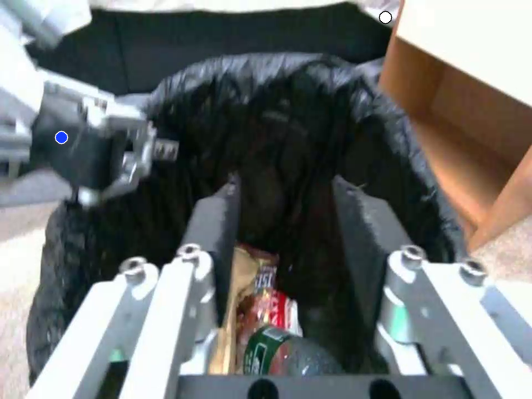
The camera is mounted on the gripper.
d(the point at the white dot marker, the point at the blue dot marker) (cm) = 84.6
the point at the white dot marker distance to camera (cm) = 76.0
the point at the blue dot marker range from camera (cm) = 13.9
